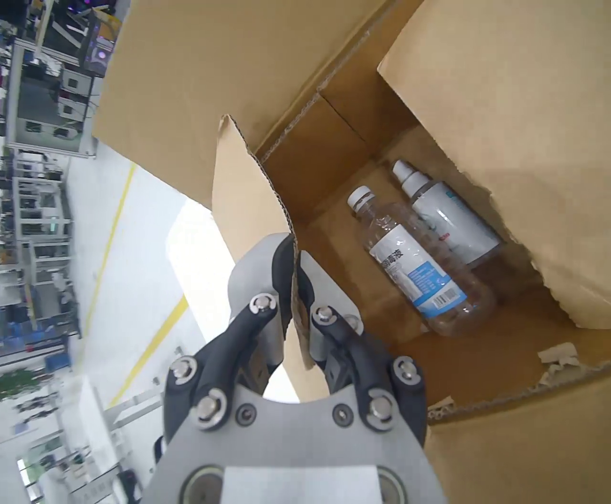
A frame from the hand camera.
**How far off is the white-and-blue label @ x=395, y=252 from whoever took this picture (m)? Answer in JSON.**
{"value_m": 0.240}

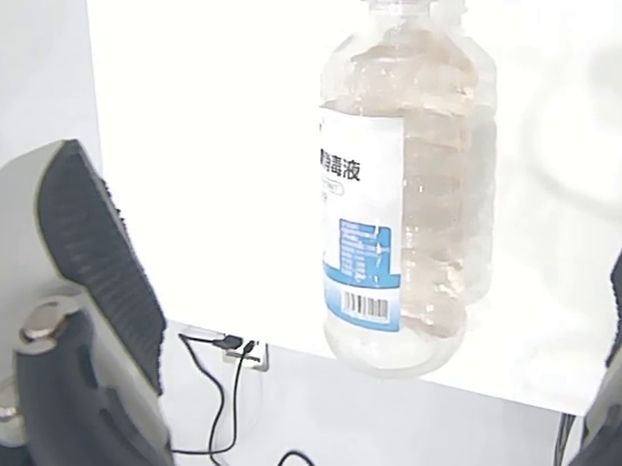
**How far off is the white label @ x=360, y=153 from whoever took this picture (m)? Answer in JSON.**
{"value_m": 0.210}

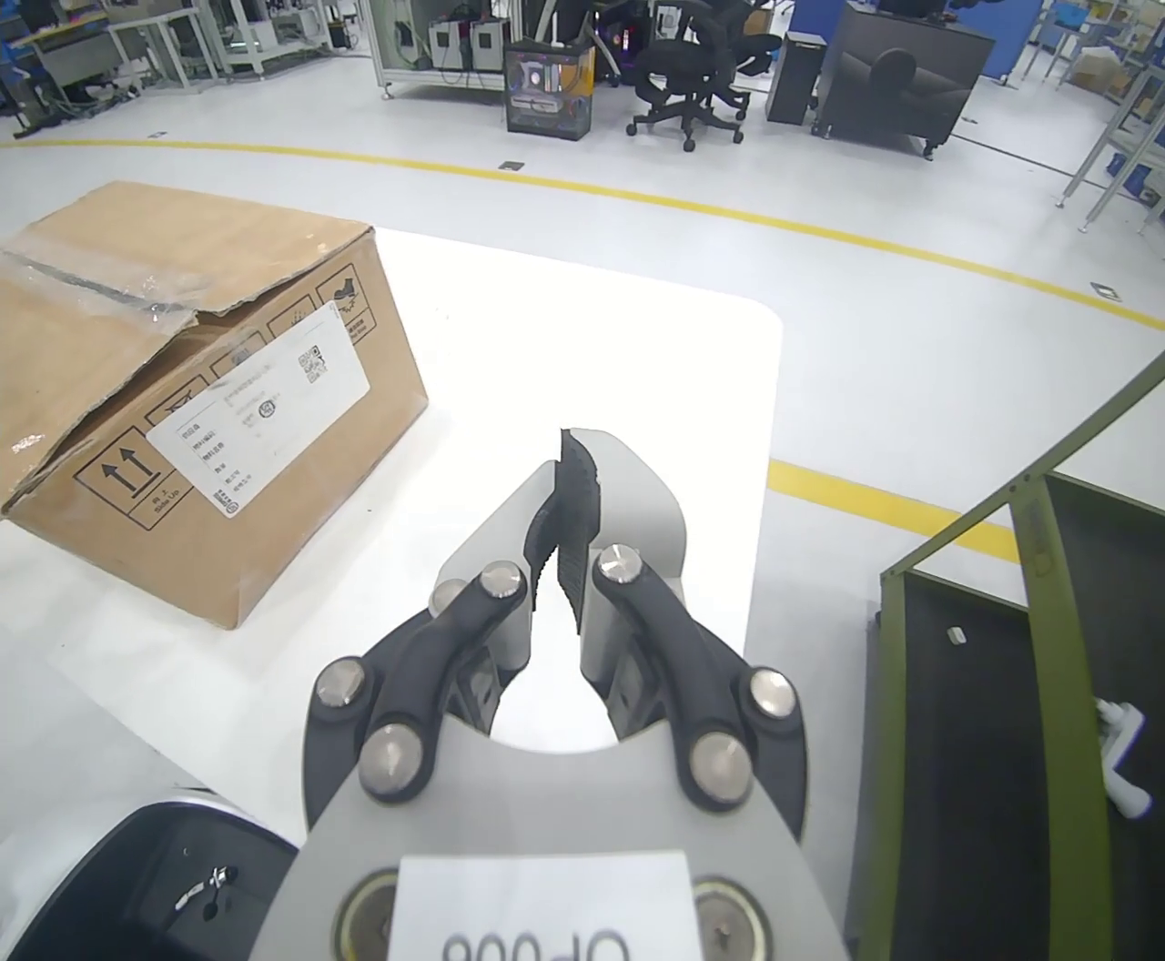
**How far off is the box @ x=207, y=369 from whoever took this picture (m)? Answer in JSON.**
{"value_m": 0.224}

